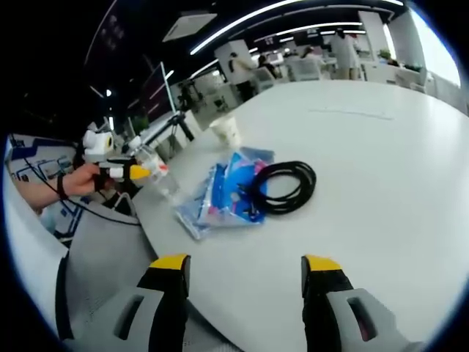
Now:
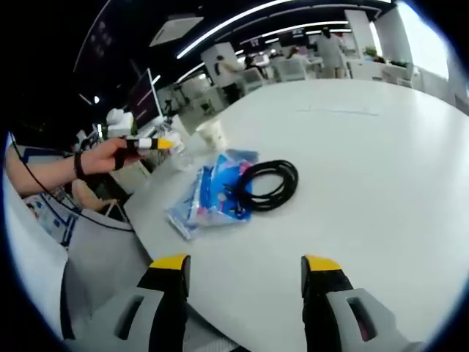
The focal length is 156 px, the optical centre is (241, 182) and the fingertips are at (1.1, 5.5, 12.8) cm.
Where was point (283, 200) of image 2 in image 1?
[300, 204]
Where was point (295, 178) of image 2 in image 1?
[313, 182]
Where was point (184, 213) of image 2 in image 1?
[194, 212]
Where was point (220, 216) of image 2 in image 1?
[233, 218]
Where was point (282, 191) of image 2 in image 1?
[298, 194]
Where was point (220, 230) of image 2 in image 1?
[232, 232]
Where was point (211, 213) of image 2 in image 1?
[223, 214]
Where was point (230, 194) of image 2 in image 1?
[244, 194]
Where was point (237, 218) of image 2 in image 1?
[251, 220]
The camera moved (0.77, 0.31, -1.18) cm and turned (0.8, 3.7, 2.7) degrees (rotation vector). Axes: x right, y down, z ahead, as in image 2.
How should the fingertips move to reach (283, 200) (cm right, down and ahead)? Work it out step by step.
In image 1: (300, 204)
Lens distortion: small
With the camera's turn undone = (300, 204) rotated by (-0.8, -3.7, -2.7) degrees = (290, 203)
Parallax in x = 290 − 283 = 7 px, too small to triangulate
Depth by eye ≈ 22.0 cm
Right of the camera ≈ 6.2 cm
Down from the camera ≈ 2.6 cm
From the fingertips = (right, down, depth) − fingertips = (6.2, 2.6, 22.0) − (1.1, 5.5, 12.8) = (5.1, -2.9, 9.2) cm
Between the fingers? no
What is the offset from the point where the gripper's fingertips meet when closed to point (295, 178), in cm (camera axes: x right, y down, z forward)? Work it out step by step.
In image 1: (313, 182)
Lens distortion: small
With the camera's turn undone = (313, 182) rotated by (-0.8, -3.7, -2.7) degrees = (301, 181)
Parallax in x = 301 − 295 = 6 px, too small to triangulate
Depth by eye ≈ 23.8 cm
Right of the camera ≈ 8.7 cm
Down from the camera ≈ -0.6 cm
From the fingertips = (right, down, depth) − fingertips = (8.7, -0.6, 23.8) − (1.1, 5.5, 12.8) = (7.6, -6.1, 11.0) cm
Between the fingers? no
